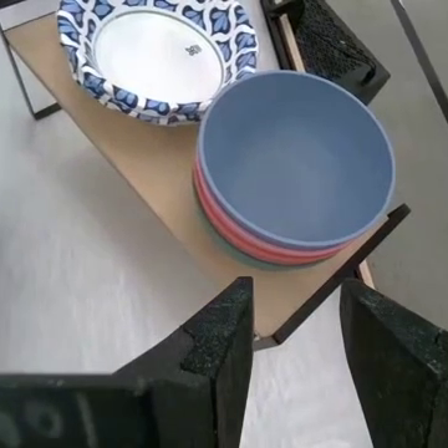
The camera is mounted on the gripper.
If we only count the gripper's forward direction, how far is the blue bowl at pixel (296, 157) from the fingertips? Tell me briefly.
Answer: Estimated 25.1 cm.
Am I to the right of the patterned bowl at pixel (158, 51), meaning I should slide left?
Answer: Yes.
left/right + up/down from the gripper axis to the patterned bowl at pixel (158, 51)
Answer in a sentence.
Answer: Go 12.1 cm to the left and 8.0 cm up.
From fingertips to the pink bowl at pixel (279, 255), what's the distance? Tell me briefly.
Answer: Close to 18.2 cm.
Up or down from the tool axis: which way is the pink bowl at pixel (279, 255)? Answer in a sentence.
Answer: To aim directly at the pink bowl at pixel (279, 255), the end effector must shift, in its own frame, down.
